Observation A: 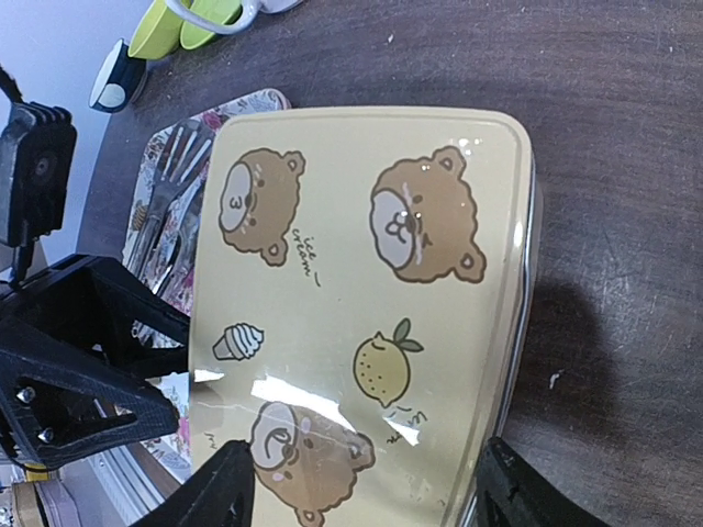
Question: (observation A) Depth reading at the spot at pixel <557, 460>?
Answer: 12.3 cm

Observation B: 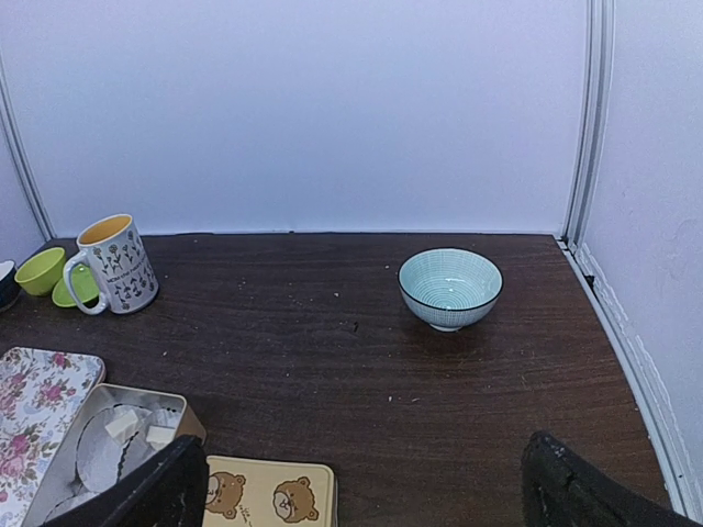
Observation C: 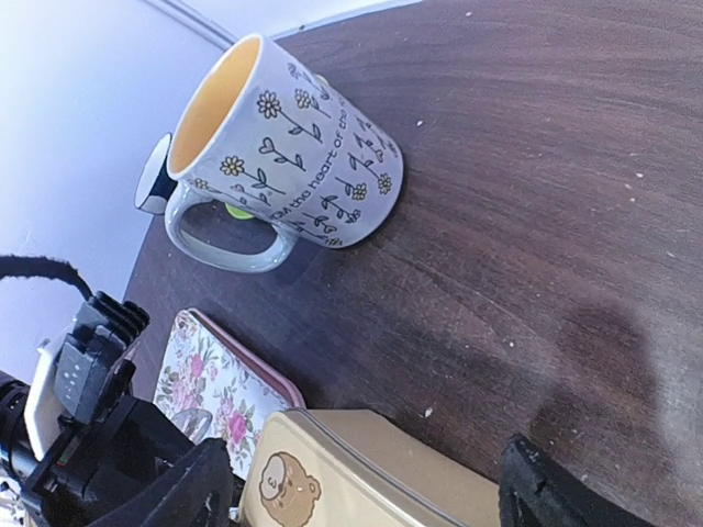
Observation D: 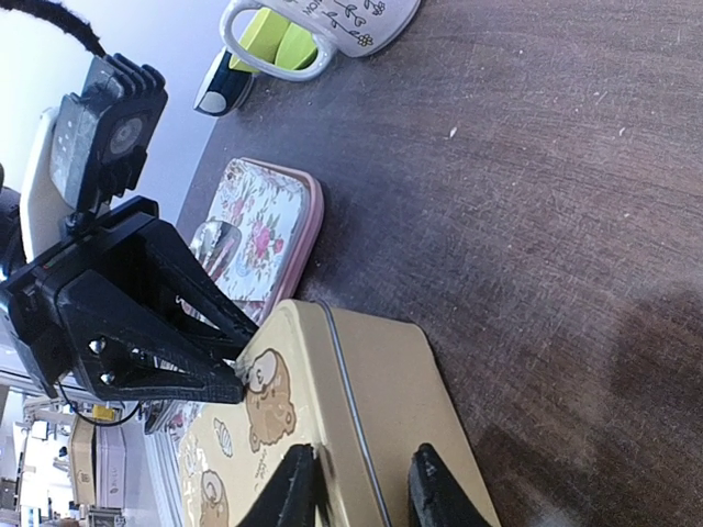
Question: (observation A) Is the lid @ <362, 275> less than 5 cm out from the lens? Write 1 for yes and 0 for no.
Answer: 0

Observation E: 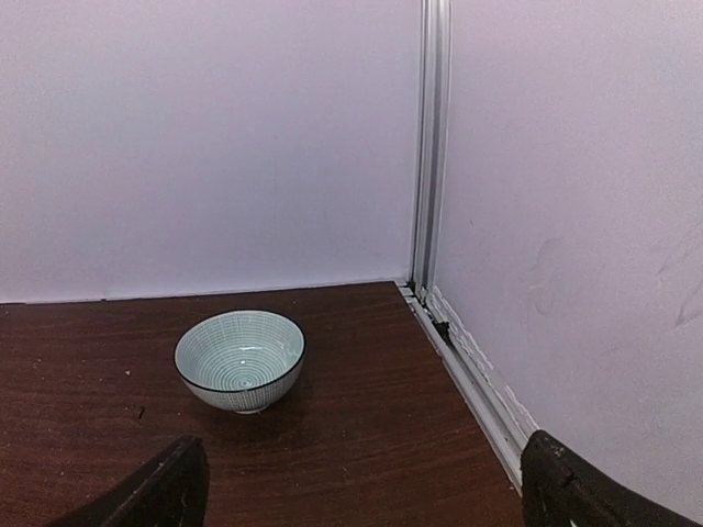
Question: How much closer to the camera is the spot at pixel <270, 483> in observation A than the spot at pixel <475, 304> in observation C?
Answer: 5.6 cm

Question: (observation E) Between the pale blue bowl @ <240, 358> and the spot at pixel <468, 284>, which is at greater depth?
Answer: the spot at pixel <468, 284>

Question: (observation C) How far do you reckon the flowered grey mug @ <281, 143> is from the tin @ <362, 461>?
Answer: 13.9 cm

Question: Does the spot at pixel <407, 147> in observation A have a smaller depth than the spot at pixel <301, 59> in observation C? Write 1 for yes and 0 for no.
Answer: 1

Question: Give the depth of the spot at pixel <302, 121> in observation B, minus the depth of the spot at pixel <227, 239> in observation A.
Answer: 40.6 cm

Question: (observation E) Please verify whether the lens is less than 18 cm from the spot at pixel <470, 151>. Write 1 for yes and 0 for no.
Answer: 0

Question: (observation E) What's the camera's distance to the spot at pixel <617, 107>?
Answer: 19.1 cm

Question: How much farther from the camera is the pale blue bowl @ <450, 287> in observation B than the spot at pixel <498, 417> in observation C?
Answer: 26.9 cm

